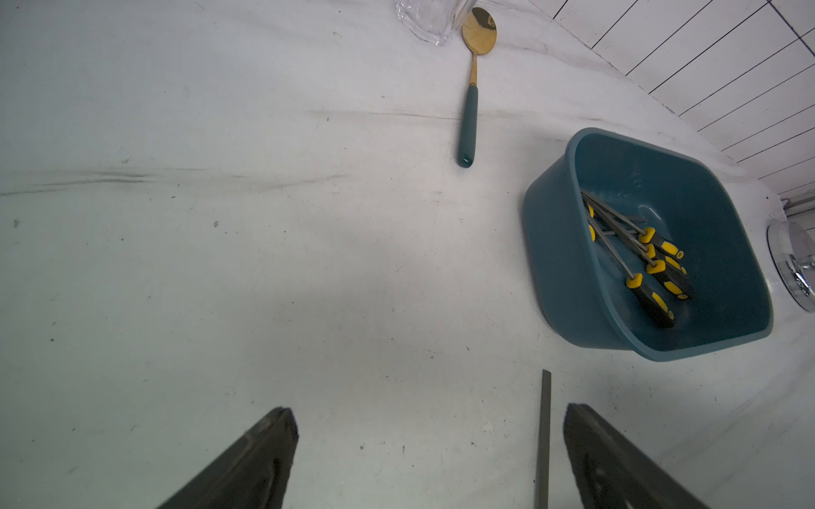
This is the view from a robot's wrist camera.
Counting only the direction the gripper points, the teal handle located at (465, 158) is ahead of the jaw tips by 182 mm.
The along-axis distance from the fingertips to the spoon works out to 286 mm.
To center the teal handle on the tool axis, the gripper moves 37 mm right and 49 mm up.
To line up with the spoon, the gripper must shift right.
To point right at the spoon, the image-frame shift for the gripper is up.
